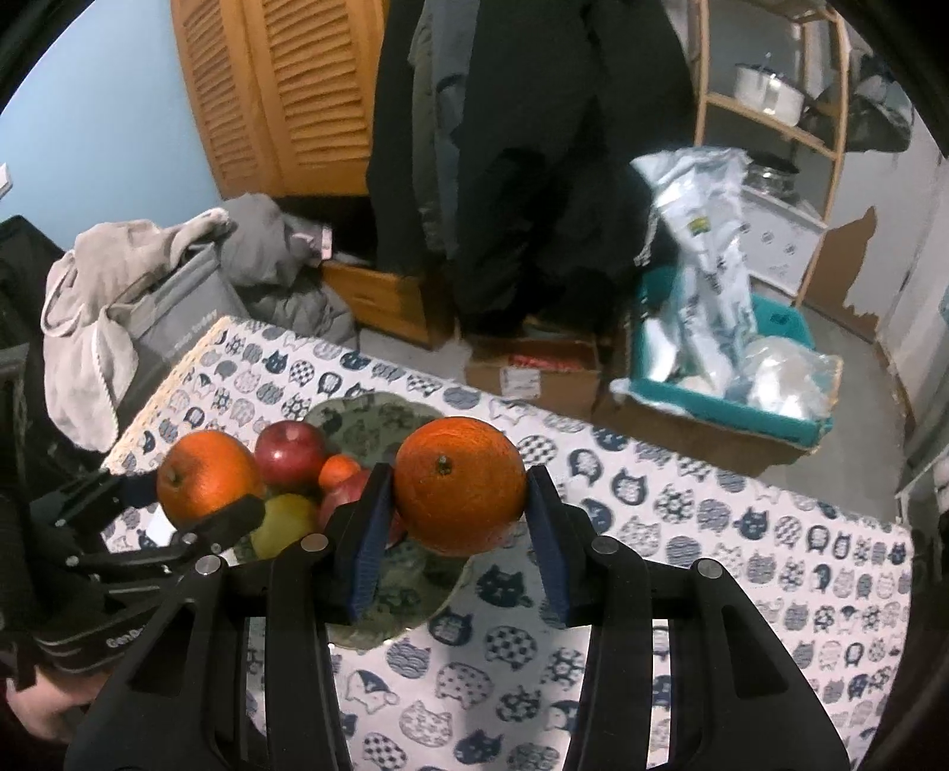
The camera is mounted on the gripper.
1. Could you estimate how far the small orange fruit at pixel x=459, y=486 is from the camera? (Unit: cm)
9.7
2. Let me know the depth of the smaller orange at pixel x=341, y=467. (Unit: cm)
32.6
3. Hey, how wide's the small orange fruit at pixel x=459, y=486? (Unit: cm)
4.0
